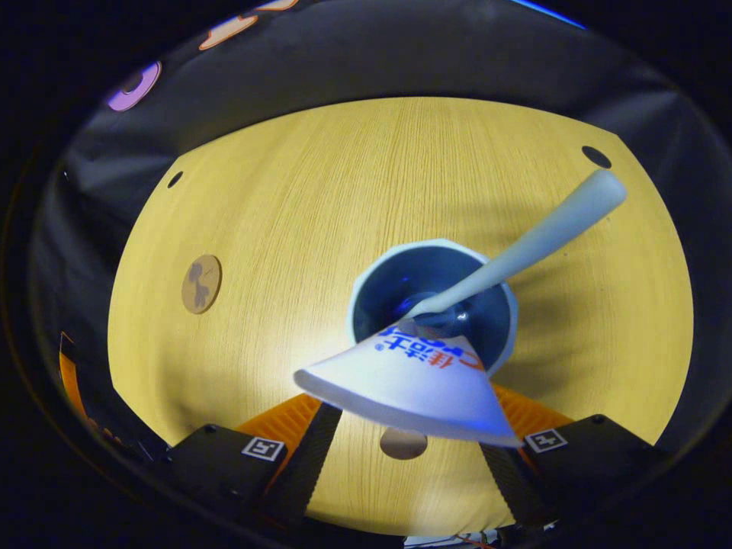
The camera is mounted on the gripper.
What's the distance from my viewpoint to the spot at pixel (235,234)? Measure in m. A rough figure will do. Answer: 0.30 meters from the camera.
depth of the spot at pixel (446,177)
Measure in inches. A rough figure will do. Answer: Maybe 10 inches.
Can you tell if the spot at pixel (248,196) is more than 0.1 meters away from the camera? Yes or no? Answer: Yes
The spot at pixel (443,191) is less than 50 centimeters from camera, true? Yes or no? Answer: Yes
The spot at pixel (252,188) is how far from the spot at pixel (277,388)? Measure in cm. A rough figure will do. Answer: roughly 31 centimeters
